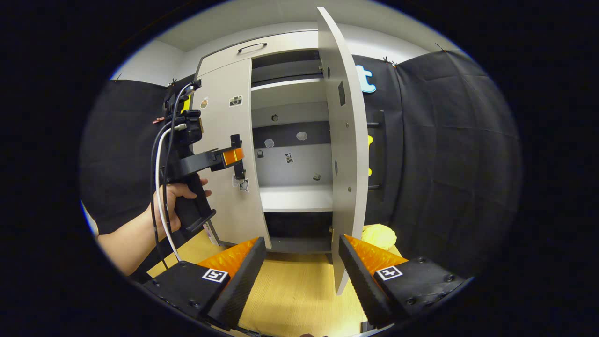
Distance of point 361,258 from the lens?
Answer: Its depth is about 82 millimetres.
Distance of point 376,262 from the lens?
Answer: Its depth is about 71 millimetres.
Distance of point 241,254 from the lens?
Answer: Its depth is about 93 millimetres.
Point 361,258 to point 376,262, how far?
Answer: The distance is about 14 millimetres.
